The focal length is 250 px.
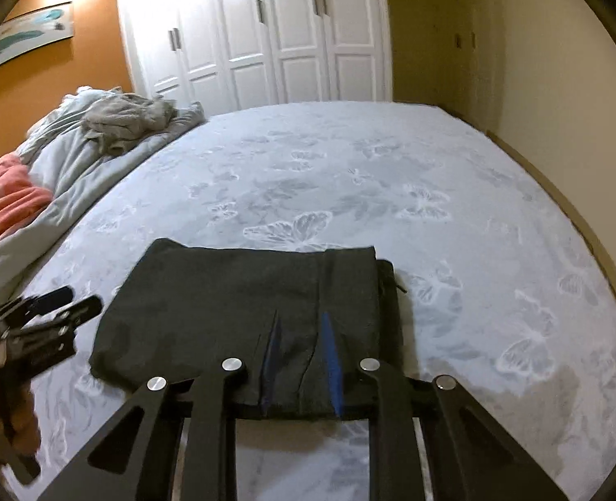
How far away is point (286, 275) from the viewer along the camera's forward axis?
0.726 feet

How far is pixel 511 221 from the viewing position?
320mm

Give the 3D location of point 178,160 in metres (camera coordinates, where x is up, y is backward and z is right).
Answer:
(0.287, -0.693, -0.409)

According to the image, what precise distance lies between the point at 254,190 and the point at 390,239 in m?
0.266

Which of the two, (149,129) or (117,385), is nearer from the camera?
(117,385)

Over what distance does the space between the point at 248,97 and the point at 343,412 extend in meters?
2.174

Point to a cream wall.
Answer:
[547, 87]

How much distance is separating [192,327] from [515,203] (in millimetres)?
545

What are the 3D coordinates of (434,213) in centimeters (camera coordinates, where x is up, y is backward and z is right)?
(5.6, -34.9, 19.2)

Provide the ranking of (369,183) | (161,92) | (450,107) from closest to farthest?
(369,183)
(161,92)
(450,107)

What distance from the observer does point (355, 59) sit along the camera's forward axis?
4.645ft

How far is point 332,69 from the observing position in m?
1.501

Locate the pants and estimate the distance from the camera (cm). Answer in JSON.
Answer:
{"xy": [228, 296], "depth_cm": 22.8}

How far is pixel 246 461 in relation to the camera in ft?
0.457

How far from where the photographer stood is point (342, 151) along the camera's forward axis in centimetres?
55.7

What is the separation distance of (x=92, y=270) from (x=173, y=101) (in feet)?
3.645

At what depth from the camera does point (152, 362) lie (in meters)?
0.167

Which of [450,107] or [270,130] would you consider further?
[450,107]

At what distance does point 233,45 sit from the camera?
1.424m
